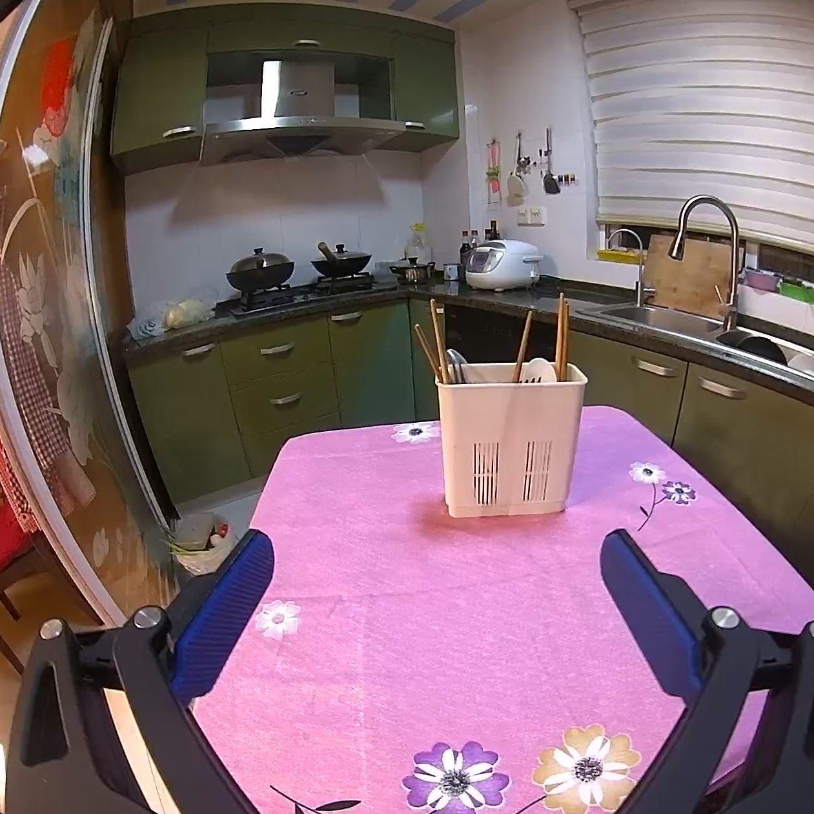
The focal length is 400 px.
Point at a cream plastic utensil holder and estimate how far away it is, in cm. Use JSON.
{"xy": [510, 439], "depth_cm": 38.4}
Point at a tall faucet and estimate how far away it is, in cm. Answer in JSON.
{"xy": [735, 259], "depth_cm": 90.4}
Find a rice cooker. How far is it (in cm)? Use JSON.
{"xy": [502, 265], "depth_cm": 147.6}
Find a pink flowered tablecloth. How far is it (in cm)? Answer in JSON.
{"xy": [441, 614], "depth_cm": 31.5}
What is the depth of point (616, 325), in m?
0.963
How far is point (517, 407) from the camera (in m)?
0.366
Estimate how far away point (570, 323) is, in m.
1.076
